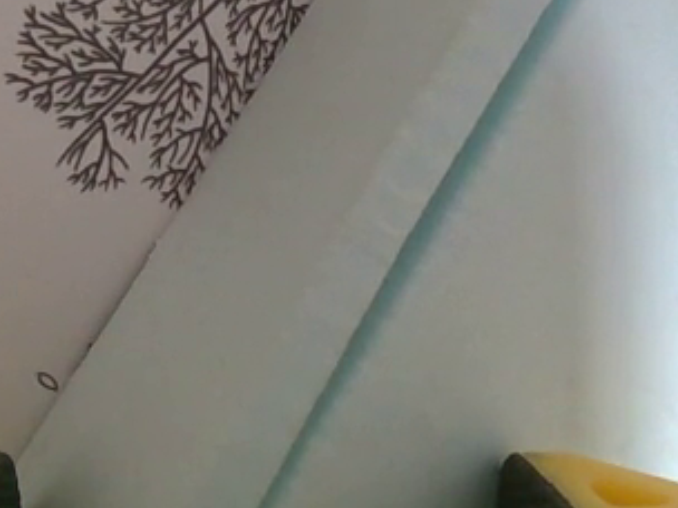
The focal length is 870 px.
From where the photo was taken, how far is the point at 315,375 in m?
0.080

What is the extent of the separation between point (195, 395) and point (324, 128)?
31mm

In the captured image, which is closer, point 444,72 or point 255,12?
point 444,72

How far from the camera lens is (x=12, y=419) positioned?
106 mm

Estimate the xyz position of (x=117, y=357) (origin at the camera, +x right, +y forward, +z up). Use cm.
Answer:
(-2.6, 10.1, -1.2)

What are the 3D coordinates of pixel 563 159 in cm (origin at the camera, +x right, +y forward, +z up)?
(2.2, 9.0, 1.0)

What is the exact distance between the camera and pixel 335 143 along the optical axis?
8.9 centimetres

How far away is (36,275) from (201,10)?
0.039 m

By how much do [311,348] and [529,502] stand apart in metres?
0.026

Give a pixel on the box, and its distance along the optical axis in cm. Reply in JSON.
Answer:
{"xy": [411, 310], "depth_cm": 8.5}

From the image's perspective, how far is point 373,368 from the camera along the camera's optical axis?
0.277 feet

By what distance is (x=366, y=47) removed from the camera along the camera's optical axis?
0.309 feet

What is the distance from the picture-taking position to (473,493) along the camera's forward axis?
95mm

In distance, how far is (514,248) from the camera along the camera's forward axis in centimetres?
9.0

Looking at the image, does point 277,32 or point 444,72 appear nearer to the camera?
point 444,72

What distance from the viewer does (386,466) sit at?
3.45 inches
